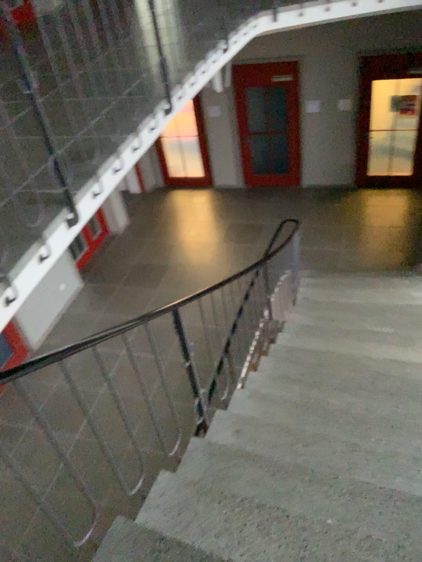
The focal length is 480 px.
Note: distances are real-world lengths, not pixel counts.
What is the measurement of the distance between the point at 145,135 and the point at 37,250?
1336 mm

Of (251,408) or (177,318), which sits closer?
(177,318)

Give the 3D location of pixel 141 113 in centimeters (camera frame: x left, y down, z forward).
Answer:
(47, -113, 324)

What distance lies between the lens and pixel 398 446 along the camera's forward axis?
253 cm

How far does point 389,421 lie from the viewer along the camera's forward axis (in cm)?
279

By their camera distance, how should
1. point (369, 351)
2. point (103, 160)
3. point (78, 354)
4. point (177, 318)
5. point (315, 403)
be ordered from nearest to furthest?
point (78, 354)
point (177, 318)
point (103, 160)
point (315, 403)
point (369, 351)

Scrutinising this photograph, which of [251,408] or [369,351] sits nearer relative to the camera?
[251,408]

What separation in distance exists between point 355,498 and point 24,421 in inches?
58.3

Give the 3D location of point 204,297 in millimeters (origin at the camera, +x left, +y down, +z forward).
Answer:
(33, 85, 2440)

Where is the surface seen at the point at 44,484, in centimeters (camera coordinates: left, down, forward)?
(50, 61, 145)

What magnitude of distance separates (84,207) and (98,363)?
115 cm

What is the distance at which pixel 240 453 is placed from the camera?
2.40 m

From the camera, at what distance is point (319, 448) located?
2.47 metres

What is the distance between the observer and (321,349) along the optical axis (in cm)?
391

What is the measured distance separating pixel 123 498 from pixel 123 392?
0.43m

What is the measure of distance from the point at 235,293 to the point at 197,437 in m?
0.88

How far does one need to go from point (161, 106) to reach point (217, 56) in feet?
3.92

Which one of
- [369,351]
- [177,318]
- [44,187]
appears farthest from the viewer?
[369,351]

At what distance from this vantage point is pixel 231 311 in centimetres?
288

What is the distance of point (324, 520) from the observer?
1.92 metres

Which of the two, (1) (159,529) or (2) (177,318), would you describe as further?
(2) (177,318)

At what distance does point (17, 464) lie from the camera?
4.36 feet

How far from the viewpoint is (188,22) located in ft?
12.0
